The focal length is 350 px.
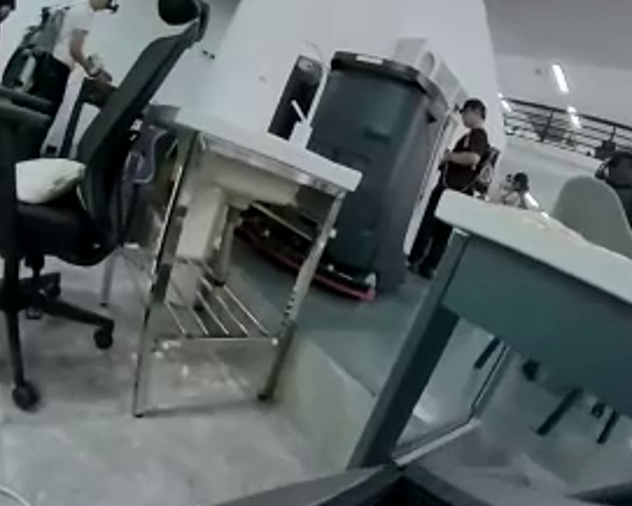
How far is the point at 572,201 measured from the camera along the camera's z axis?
0.92 metres

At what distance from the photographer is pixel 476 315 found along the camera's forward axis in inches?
11.80

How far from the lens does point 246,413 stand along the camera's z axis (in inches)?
40.89

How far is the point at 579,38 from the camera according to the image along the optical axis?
4.98 m

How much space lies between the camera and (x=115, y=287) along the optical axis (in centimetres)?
150.9

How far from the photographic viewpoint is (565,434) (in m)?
0.88

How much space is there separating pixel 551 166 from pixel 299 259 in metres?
5.92

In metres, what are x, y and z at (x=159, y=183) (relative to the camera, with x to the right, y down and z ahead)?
(-0.861, -0.388, 1.937)

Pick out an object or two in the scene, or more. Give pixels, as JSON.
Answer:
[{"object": "office chair", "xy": [15, 211]}]

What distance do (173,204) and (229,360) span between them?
728 millimetres

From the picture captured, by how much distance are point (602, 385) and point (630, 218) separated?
1.38 metres

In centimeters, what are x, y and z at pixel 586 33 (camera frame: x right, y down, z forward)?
(470.8, -430.1, 482.7)

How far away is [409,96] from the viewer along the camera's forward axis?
1.40 meters

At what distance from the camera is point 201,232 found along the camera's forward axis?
5.013ft

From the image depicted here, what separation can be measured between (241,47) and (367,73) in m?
0.54

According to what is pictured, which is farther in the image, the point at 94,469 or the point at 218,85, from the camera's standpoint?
the point at 218,85

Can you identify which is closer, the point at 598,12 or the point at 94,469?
the point at 94,469

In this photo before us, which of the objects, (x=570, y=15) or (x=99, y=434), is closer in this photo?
(x=99, y=434)
